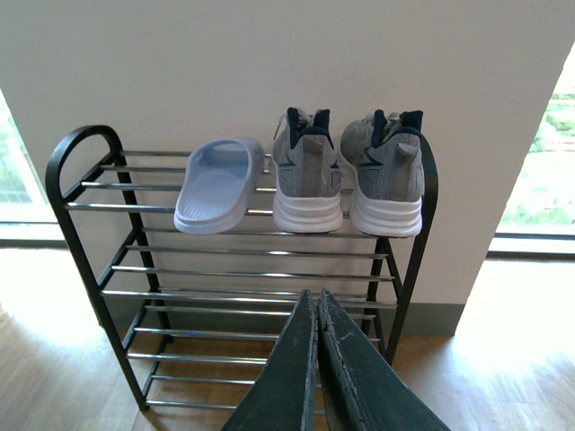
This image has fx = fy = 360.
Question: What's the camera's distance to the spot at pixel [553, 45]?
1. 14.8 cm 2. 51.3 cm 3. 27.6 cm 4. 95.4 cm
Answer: 2. 51.3 cm

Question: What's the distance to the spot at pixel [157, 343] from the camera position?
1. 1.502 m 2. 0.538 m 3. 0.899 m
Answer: 3. 0.899 m

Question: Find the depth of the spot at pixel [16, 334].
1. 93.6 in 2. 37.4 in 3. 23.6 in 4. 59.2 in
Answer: 2. 37.4 in

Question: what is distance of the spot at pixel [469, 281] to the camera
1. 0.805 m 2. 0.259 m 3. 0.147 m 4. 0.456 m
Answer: 1. 0.805 m

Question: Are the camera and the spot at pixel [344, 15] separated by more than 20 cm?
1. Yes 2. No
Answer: 1. Yes

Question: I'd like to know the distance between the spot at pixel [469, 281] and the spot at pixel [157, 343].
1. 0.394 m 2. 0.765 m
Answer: 2. 0.765 m

